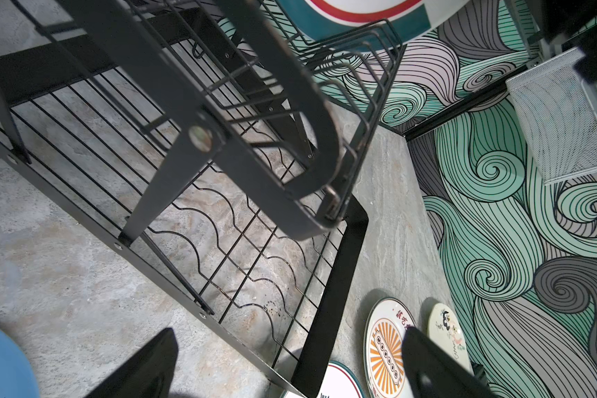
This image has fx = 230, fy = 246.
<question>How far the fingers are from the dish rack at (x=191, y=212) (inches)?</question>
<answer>9 in from the fingertips.</answer>
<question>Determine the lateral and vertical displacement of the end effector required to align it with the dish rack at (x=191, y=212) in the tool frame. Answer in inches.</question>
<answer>Shift 5 in left and 2 in down.</answer>
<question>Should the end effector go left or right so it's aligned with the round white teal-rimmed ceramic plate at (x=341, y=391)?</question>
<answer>Easy: right.</answer>
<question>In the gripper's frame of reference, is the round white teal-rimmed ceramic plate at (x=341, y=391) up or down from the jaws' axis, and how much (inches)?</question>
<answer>Move the gripper 12 in down.</answer>
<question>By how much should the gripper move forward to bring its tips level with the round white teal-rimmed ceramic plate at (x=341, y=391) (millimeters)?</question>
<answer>128 mm forward.</answer>
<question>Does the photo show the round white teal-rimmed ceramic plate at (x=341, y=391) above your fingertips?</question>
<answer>No.</answer>
